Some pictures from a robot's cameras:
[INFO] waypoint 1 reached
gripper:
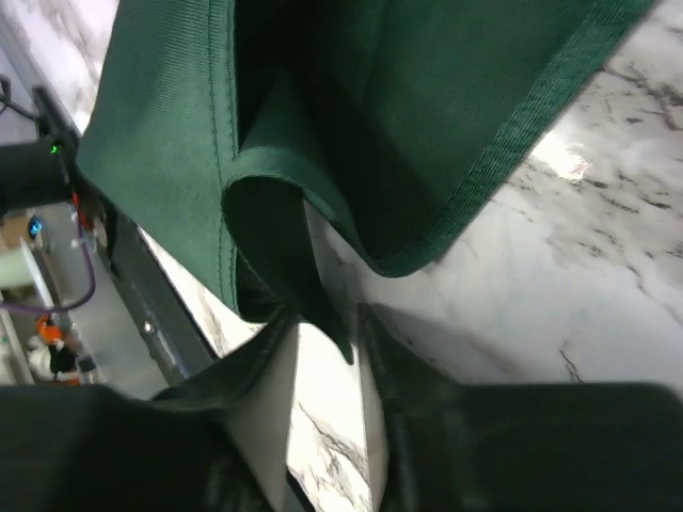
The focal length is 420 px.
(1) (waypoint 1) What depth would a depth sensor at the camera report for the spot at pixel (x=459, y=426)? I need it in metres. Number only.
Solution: 0.032
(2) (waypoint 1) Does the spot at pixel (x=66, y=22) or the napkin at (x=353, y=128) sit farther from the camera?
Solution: spot at pixel (x=66, y=22)
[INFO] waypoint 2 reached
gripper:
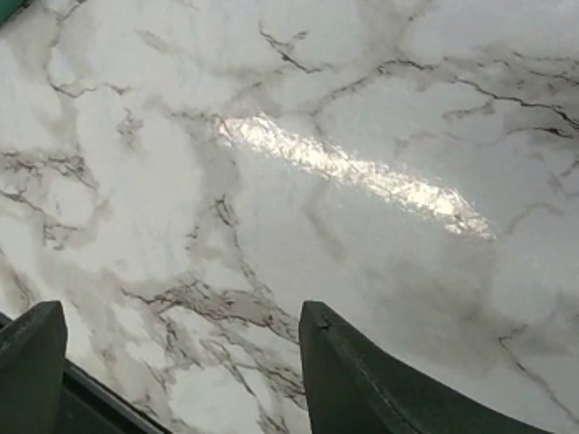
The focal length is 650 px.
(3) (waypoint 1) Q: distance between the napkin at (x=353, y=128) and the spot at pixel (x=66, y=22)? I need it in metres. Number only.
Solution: 0.308
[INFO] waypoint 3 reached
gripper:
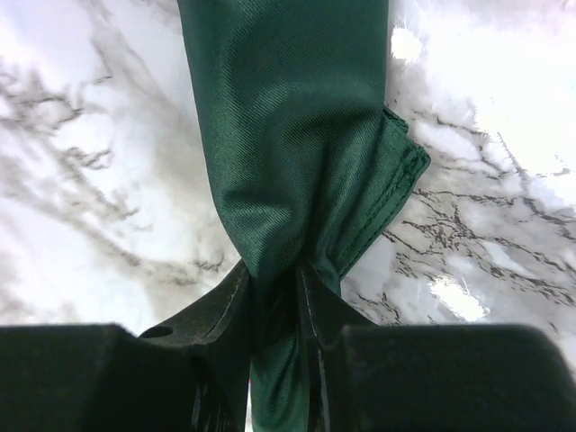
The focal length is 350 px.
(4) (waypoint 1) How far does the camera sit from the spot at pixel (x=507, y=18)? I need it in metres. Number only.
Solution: 0.088
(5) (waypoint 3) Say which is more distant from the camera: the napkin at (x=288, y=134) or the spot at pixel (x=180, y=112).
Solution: spot at pixel (x=180, y=112)
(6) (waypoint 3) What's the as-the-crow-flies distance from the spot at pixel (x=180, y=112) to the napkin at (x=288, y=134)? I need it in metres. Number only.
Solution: 0.074
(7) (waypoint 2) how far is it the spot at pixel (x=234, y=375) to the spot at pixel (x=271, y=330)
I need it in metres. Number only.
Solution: 0.032
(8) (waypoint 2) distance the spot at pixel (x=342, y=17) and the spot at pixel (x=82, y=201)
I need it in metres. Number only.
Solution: 0.162
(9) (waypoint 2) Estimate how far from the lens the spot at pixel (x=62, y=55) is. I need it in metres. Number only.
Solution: 0.302
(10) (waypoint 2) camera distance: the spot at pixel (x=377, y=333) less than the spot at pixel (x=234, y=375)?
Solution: Yes
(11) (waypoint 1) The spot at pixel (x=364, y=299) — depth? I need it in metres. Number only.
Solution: 0.152
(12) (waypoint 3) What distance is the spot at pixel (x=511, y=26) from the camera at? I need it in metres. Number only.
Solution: 0.107
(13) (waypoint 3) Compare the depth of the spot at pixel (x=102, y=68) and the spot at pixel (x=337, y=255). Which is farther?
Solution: spot at pixel (x=102, y=68)
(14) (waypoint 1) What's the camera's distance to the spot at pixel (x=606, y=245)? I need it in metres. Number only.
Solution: 0.088
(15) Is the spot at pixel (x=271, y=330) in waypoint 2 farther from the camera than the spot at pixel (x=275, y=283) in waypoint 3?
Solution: Yes
